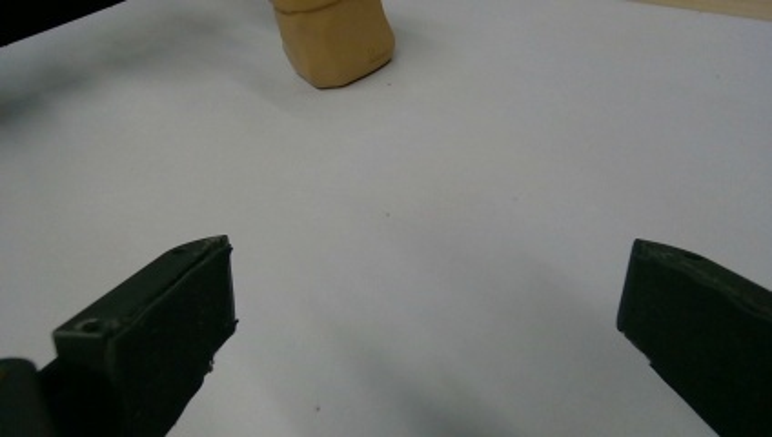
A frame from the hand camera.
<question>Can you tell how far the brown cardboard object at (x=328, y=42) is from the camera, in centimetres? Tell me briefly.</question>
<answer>The camera is 27.0 cm from the brown cardboard object at (x=328, y=42).</answer>
